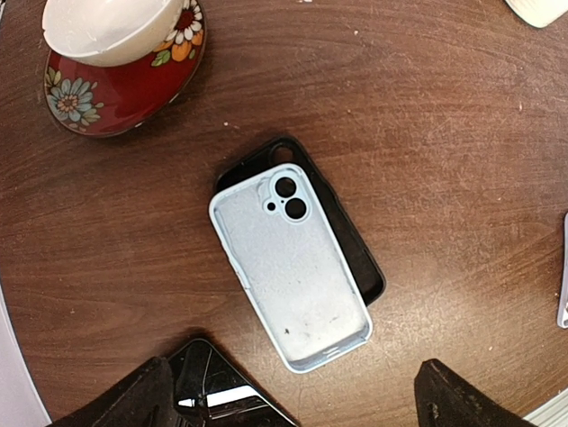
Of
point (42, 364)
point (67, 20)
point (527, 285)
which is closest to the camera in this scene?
point (67, 20)

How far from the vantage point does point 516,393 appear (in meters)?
0.259

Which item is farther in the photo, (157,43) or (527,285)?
(527,285)

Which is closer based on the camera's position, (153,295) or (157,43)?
(157,43)

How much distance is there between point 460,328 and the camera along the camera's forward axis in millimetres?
249

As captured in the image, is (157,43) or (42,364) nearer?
(157,43)

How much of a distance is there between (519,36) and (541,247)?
0.256 meters

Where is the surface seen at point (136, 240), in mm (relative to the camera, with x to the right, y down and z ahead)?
(-122, 22, 229)

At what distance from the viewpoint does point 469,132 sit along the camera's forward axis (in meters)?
0.245

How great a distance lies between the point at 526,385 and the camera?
0.260m

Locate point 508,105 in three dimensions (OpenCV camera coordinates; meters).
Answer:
(0.237, -0.117, 0.248)

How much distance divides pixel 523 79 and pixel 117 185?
17.04 inches

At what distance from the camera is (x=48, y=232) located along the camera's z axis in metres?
0.223

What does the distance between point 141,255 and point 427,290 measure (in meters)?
0.249

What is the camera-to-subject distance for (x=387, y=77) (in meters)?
0.239

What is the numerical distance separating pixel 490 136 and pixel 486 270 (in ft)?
0.438

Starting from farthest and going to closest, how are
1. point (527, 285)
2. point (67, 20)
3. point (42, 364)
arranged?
point (527, 285), point (42, 364), point (67, 20)

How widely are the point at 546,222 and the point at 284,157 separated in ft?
0.994

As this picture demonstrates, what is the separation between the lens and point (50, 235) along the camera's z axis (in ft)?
0.732

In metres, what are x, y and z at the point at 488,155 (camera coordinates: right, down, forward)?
(0.199, -0.059, 0.247)

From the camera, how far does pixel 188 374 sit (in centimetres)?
22.8

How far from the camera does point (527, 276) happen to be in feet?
0.834

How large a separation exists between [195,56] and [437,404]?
0.260 meters
